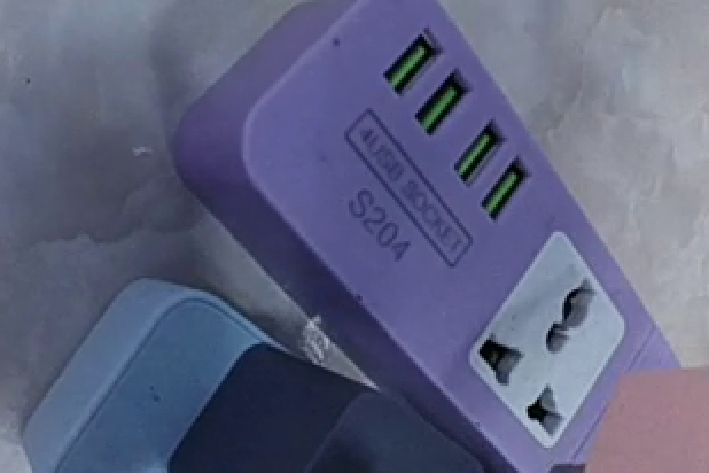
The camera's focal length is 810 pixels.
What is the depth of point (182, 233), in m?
0.15
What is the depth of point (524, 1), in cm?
20.0
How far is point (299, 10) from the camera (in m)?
0.16
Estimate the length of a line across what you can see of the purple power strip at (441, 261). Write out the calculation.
True size ≈ 5.4 cm
Opposite edges: (346, 353), (547, 161)
Size in the image = √((547 - 346)² + (353 - 161)²) = 278 px
